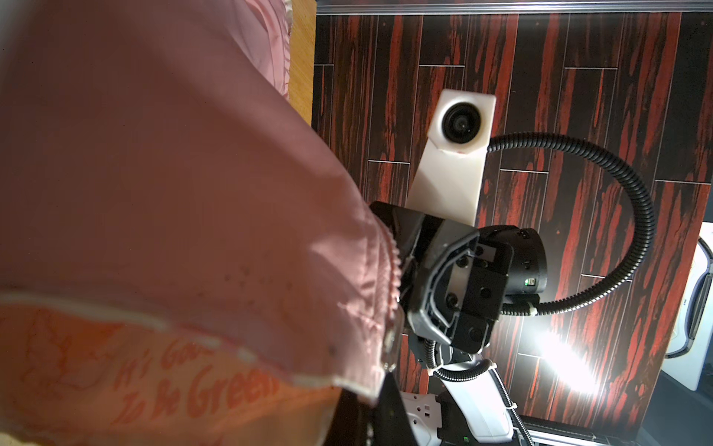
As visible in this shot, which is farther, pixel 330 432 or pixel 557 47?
pixel 557 47

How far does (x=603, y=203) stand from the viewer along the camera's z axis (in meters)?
0.601

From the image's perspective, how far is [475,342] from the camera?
0.151 meters

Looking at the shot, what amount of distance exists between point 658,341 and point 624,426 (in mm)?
248

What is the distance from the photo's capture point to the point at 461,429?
383mm

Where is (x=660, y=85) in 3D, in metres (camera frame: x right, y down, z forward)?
(0.658, -0.300, 0.561)

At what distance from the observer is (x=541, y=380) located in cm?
68.6

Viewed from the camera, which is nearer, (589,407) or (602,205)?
(602,205)

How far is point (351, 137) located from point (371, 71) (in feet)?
0.536

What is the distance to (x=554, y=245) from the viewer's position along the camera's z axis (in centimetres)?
62.8

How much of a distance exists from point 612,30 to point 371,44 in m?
0.548

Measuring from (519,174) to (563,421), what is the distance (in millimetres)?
655

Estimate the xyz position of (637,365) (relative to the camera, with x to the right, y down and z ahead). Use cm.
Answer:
(69.3, 33.1, 64.0)

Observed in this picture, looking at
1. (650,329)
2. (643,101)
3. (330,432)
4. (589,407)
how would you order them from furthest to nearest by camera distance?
1. (589,407)
2. (650,329)
3. (643,101)
4. (330,432)

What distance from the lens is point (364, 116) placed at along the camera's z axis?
0.664 metres

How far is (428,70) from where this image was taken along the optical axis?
2.059ft

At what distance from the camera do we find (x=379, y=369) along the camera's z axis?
0.077m

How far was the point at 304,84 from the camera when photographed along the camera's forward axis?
576 millimetres

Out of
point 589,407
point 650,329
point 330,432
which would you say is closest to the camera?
point 330,432

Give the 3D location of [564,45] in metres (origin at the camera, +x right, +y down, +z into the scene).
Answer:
(0.456, -0.397, 0.581)

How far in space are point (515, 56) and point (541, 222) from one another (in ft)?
1.247

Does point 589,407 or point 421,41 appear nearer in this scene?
point 421,41

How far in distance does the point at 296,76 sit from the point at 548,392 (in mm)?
987
